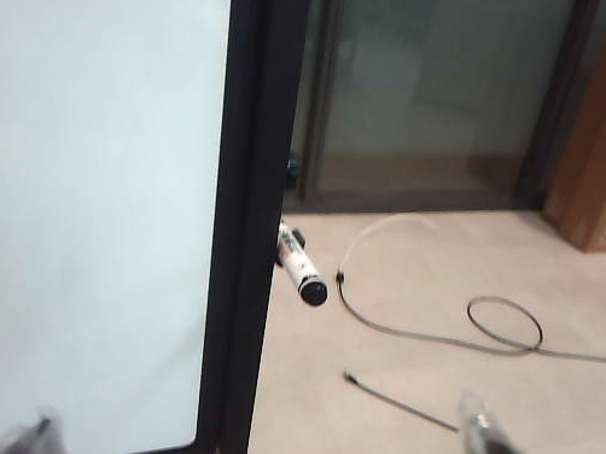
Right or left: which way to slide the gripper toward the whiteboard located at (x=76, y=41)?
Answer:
Left
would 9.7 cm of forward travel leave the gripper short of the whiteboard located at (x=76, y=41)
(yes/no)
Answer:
Yes
